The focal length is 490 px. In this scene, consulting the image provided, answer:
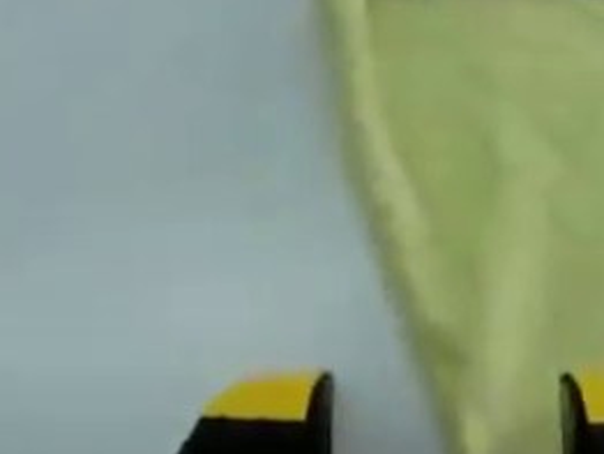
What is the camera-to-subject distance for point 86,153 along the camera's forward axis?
167 millimetres

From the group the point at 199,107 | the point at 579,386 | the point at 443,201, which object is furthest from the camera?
the point at 199,107

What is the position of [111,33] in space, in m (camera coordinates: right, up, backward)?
(-0.092, 0.082, -0.201)

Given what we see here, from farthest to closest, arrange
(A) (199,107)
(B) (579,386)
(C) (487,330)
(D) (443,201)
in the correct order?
(A) (199,107)
(D) (443,201)
(C) (487,330)
(B) (579,386)

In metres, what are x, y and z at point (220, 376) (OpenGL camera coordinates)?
(-0.024, -0.040, -0.128)

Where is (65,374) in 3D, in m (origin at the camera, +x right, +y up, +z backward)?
(-0.072, -0.043, -0.127)

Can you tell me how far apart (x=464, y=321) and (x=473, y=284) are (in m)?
0.013

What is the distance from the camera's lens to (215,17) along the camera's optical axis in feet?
0.671

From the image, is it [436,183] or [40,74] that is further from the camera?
[40,74]

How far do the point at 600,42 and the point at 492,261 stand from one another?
0.151m

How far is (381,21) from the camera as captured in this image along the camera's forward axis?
20.0cm

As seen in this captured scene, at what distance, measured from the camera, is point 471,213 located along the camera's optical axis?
0.151 m

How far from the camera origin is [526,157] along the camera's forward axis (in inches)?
6.41

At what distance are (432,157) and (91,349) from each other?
0.127 m

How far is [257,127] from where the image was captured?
171 millimetres

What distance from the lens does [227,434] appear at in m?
0.091

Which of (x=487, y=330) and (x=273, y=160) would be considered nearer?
(x=487, y=330)

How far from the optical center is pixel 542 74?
187 millimetres

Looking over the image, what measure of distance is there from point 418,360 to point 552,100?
12.5 centimetres

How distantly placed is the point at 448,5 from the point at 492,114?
0.073 m

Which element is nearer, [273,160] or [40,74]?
[273,160]

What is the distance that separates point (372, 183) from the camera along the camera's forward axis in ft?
0.515

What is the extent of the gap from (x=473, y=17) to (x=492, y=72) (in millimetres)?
41
